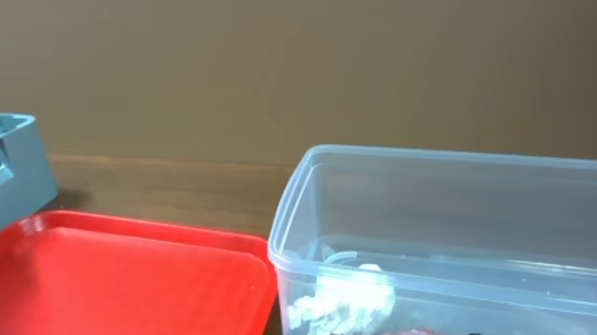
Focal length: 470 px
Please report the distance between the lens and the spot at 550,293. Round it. About 16 inches
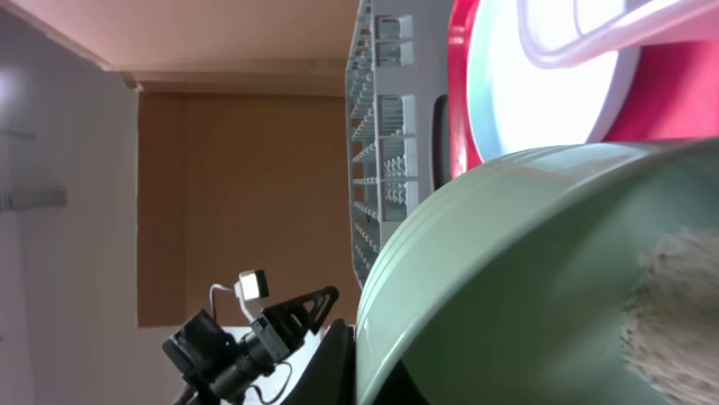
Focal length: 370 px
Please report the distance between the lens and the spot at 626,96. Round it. About 7 inches
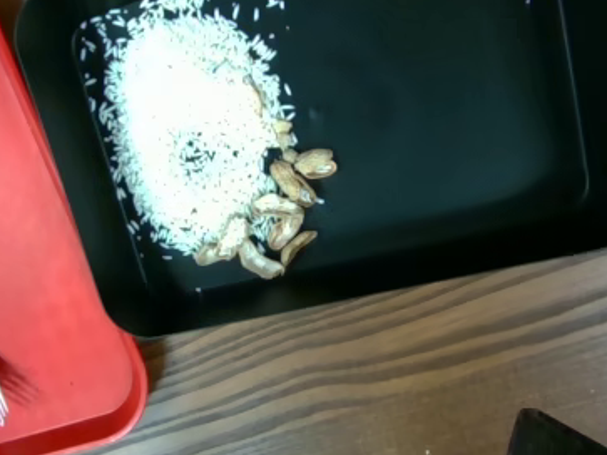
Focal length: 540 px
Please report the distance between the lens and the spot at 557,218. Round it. About 11 inches
